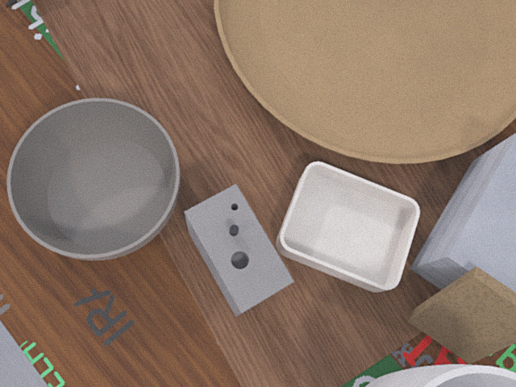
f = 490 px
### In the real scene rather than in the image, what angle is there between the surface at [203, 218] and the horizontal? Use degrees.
0

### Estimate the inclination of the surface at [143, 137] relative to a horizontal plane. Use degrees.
66

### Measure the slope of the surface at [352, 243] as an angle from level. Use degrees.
0

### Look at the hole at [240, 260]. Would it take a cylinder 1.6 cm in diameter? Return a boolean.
false

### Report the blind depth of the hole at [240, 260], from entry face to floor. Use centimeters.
1.0

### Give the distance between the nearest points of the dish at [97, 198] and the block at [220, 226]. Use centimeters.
1.2

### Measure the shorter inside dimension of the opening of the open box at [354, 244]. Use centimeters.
6.2

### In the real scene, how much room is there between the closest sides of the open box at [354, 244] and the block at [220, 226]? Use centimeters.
1.4

